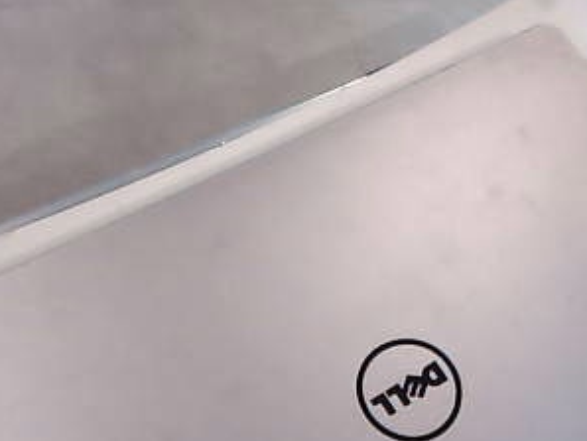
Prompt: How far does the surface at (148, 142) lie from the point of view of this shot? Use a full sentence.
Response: The distance between the camera and the surface at (148, 142) comes out to 1196 millimeters.

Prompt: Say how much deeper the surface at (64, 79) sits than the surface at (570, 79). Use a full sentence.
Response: Relative to the camera, the surface at (64, 79) is deeper than the surface at (570, 79) by 824 millimeters.

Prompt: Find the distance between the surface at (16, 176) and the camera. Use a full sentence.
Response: The photo places the surface at (16, 176) at a depth of 1156 millimeters.

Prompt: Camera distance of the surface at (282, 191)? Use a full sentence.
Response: In camera coordinates, the surface at (282, 191) has a depth of 363 millimeters.

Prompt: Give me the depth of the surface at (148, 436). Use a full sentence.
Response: The surface at (148, 436) appears at a camera distance of 313 millimeters.

